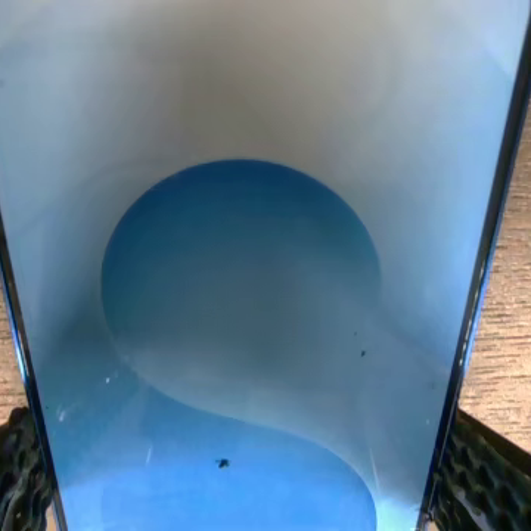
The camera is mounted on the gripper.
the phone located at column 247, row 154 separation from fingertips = 5.6 cm
